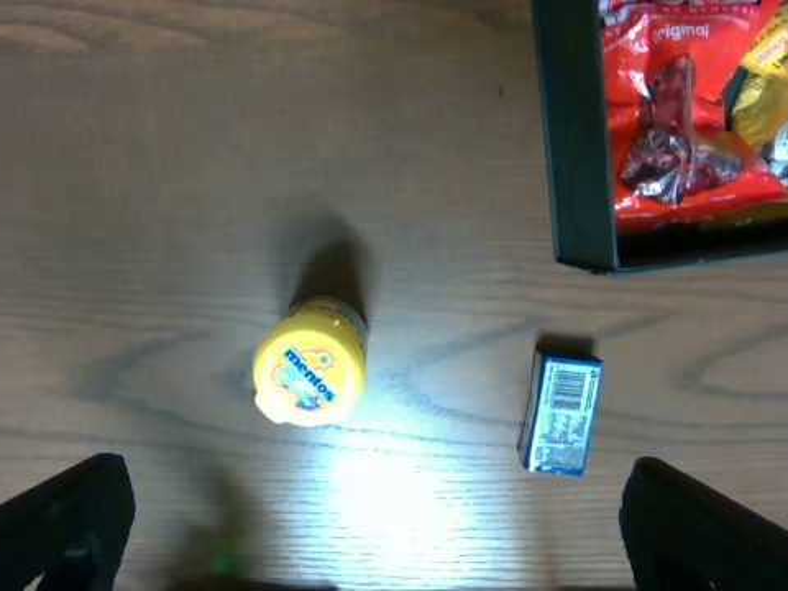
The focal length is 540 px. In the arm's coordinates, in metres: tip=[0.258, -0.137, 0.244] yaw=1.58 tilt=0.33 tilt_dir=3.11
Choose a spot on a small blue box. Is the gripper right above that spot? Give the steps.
Small blue box: pixel (567, 378)
Spot straight below the gripper: (364, 298)
Error right in the picture: about 0.126 m
Error up in the picture: about -0.045 m
Picture right, in the arm's axes = (cos(yaw), sin(yaw)) = (cos(1.58), sin(1.58)) = (-0.009, 1.000)
Picture up, in the arm's axes = (-sin(yaw), cos(yaw)) = (-1.000, -0.009)
Move = error right * picture right + error up * picture up = 0.126 * (-0.009, 1.000) + (-0.045) * (-1.000, -0.009) = (0.044, 0.126) m
Target = tip + move = (0.258, -0.137) + (0.044, 0.126) = (0.302, -0.011) m
Distance to move = sqrt(0.044^2 + 0.126^2) = 0.133 m
Lined up (within 0.02 m)? 0.133 >= 0.02, so no
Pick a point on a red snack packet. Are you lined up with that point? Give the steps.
Red snack packet: pixel (693, 174)
Spot straight below the gripper: (364, 298)
Error right in the picture: about 0.174 m
Error up in the picture: about 0.076 m
Picture right, in the arm's axes = (cos(yaw), sin(yaw)) = (cos(1.58), sin(1.58)) = (-0.009, 1.000)
Picture up, in the arm's axes = (-sin(yaw), cos(yaw)) = (-1.000, -0.009)
Move = error right * picture right + error up * picture up = 0.174 * (-0.009, 1.000) + 0.076 * (-1.000, -0.009) = (-0.078, 0.173) m
Target = tip + move = (0.258, -0.137) + (-0.078, 0.173) = (0.180, 0.036) m
Distance to move = sqrt((-0.078)^2 + 0.173^2) = 0.190 m
Lined up (within 0.02 m)? 0.190 >= 0.02, so no
